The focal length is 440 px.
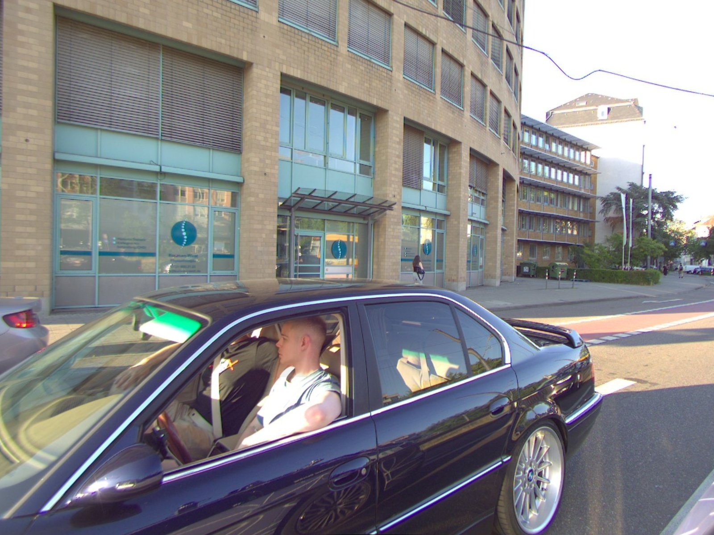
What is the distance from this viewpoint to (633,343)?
863cm

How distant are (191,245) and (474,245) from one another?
15724 millimetres

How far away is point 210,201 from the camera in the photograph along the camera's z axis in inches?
624

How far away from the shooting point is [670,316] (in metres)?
13.3

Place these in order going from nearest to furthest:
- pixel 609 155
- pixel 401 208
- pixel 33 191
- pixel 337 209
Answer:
1. pixel 33 191
2. pixel 337 209
3. pixel 401 208
4. pixel 609 155

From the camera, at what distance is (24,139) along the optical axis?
994cm

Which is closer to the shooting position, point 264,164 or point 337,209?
point 264,164

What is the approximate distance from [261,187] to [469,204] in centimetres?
1327

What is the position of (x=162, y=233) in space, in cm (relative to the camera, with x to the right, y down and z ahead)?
(-530, -90, 1228)

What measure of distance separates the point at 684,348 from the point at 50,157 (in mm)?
13687

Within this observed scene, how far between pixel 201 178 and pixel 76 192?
304 centimetres

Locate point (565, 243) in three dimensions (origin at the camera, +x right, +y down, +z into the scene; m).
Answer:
(25.68, -2.90, 53.53)

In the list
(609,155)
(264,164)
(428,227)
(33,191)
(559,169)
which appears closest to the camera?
(33,191)

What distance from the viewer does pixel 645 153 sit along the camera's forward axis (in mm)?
57562

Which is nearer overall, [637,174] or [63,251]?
[63,251]

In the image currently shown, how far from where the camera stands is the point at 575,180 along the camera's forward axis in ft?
179

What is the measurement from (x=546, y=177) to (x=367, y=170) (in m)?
39.4

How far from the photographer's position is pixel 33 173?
33.0 ft

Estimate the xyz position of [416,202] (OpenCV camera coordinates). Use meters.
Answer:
(2.52, -2.64, 18.61)

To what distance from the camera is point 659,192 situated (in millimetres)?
50898

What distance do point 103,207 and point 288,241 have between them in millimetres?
5304

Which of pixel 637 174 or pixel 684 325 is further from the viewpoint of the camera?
pixel 637 174

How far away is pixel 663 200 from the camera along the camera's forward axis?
5004 centimetres
